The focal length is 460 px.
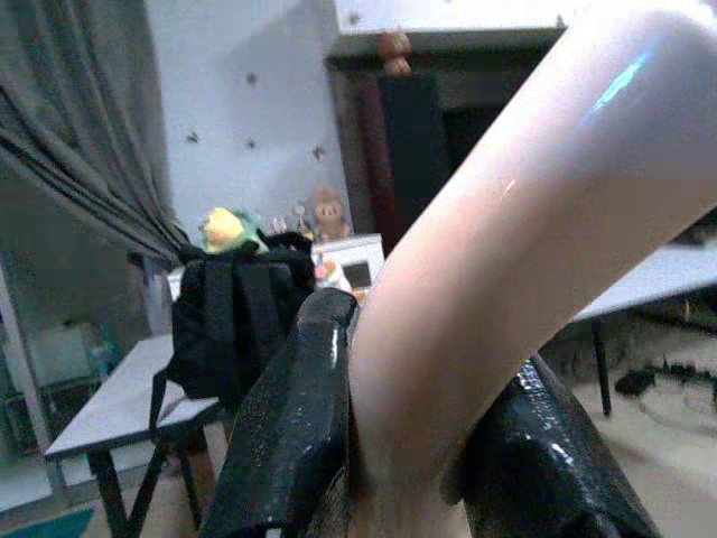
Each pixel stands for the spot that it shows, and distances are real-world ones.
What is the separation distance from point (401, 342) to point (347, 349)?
0.038 ft

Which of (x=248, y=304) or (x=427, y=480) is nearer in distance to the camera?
(x=427, y=480)

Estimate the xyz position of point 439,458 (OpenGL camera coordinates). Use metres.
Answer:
(0.012, -0.028, -0.066)

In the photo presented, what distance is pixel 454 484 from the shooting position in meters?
0.070

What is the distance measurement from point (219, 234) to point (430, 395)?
0.660 meters

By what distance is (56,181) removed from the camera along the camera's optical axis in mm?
1355

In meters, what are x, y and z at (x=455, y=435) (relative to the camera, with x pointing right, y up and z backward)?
(0.014, -0.024, -0.064)

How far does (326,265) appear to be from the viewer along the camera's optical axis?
806 mm

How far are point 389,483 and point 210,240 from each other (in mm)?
655

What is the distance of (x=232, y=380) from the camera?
2.275 ft

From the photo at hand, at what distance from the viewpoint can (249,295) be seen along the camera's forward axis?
0.660 meters

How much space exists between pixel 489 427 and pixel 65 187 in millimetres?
1602

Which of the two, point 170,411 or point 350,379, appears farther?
point 170,411

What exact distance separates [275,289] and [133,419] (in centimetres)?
32.8

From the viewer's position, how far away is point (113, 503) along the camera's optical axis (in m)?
0.742

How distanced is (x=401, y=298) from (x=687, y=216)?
1.94 inches

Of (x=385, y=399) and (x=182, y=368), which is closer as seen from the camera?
(x=385, y=399)

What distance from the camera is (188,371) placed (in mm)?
751

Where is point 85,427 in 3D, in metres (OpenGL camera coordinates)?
(-0.446, -0.263, -0.745)

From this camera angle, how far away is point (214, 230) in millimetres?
682

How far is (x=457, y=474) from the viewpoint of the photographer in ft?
0.226
